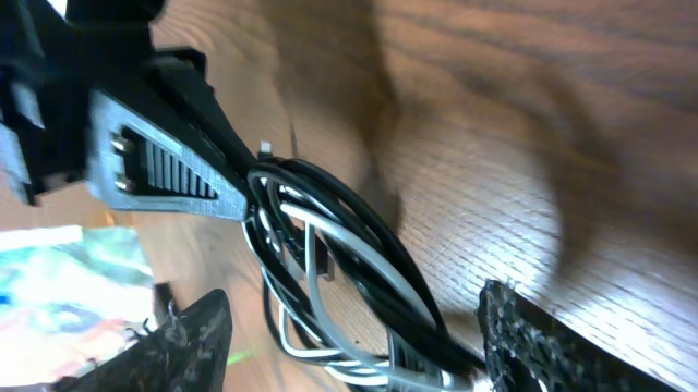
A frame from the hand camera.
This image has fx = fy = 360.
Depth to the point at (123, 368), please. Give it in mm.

About 56 millimeters.

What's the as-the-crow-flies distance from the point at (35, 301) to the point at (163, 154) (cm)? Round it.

About 99 centimeters.

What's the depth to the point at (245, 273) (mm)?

About 324 millimeters.

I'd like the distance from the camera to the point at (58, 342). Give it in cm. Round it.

About 89 centimeters.

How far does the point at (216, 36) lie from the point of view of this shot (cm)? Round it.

About 35 centimeters.

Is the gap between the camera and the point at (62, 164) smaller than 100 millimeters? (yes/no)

No.

